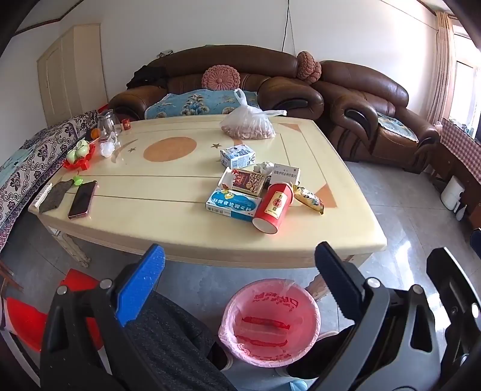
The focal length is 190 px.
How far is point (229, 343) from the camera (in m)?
0.338
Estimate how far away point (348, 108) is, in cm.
115.2
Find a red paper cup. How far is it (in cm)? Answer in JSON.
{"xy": [269, 215], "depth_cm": 32.9}
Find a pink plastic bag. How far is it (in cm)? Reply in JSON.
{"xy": [271, 321], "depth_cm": 57.8}
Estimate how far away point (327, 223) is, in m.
0.384
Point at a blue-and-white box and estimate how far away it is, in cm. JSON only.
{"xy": [228, 202], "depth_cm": 39.9}
